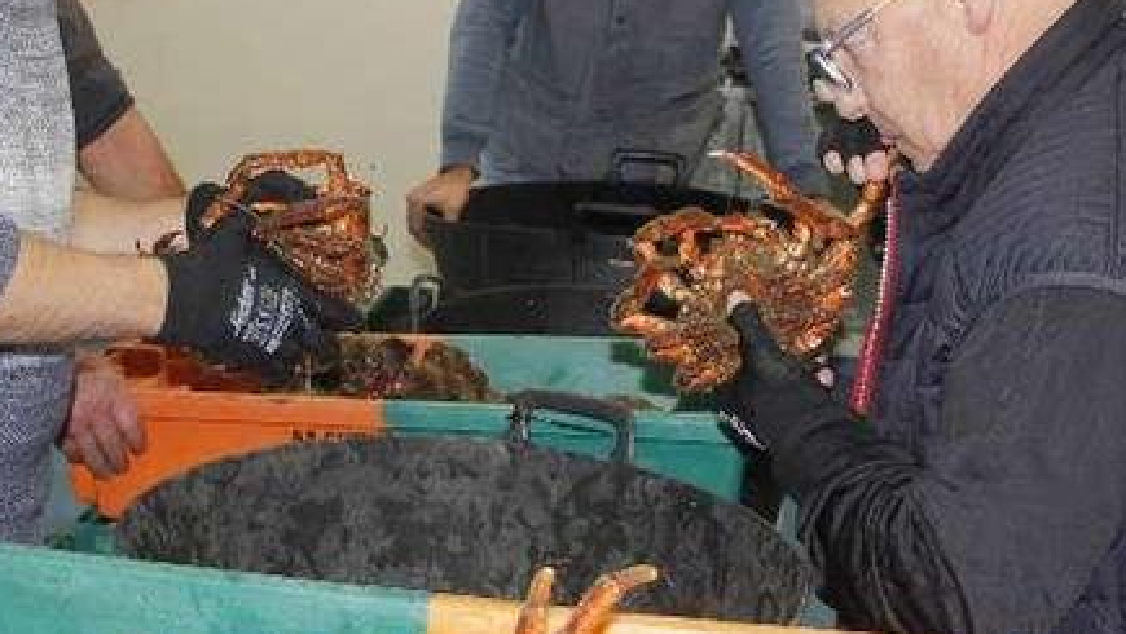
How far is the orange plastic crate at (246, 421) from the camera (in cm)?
214.5
